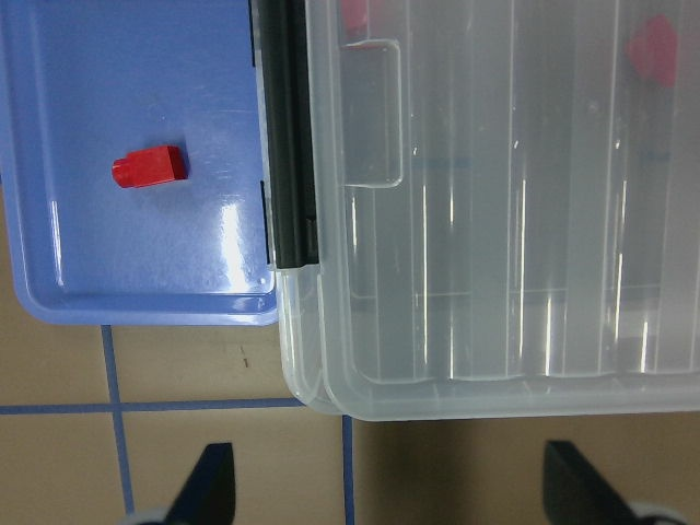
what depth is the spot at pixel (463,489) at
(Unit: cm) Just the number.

54.4

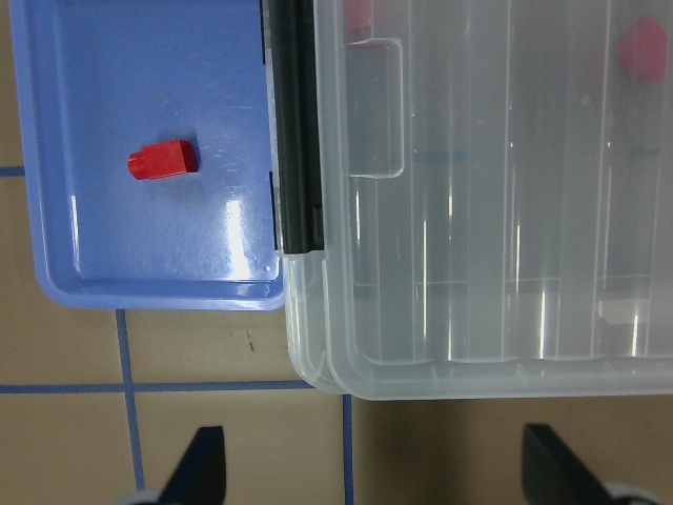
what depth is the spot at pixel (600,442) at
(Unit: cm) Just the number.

53.5

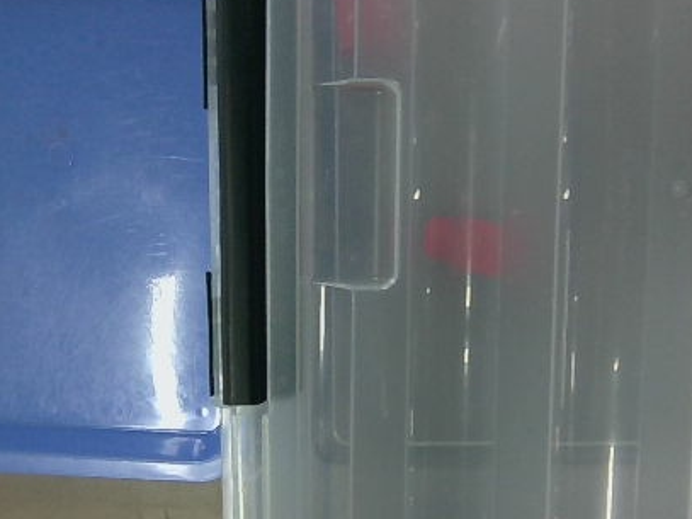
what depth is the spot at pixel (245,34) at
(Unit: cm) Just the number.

31.9

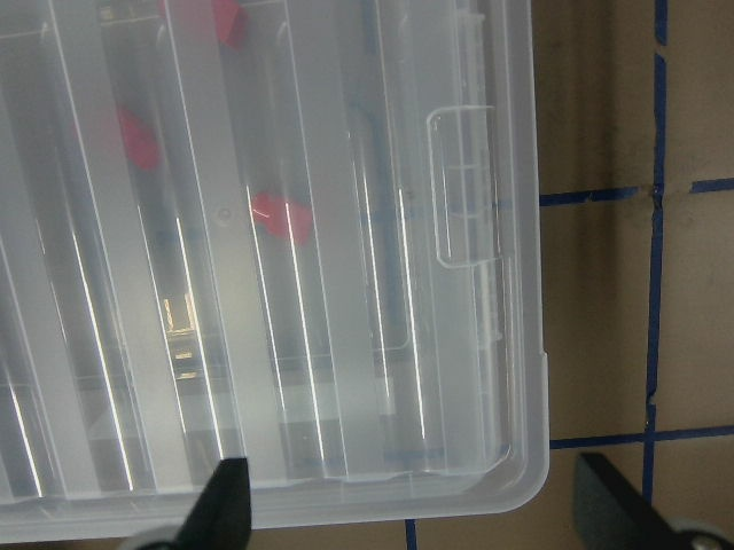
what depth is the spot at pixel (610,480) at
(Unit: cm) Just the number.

12.8

